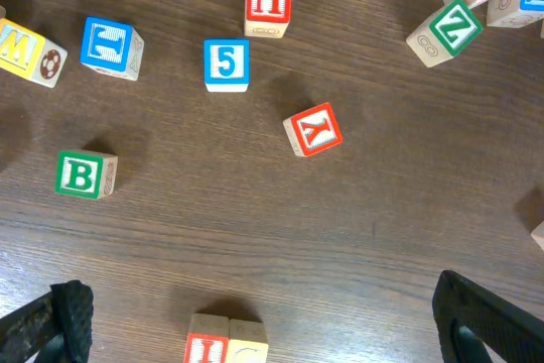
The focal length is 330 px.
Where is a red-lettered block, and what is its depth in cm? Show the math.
Position in the image: (314, 134)
Edge pixels: (305, 110), (321, 151)
Apparent span = √((321 - 305)² + (151 - 110)²) = 44 px
Real span ≈ 3.0 cm
Depth = focal length · real span / apparent span = 330 · 3.0 / 44 = 22.5 cm
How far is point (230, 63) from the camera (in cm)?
22.0
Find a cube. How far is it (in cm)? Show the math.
Position in the image: (227, 71)
Edge pixels: (205, 65), (248, 65)
Apparent span = 248 - 205 = 43 px
Real span ≈ 2.9 cm
Depth = focal length · real span / apparent span = 330 · 2.9 / 43 = 22.3 cm
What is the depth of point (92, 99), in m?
0.24
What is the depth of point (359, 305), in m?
0.28
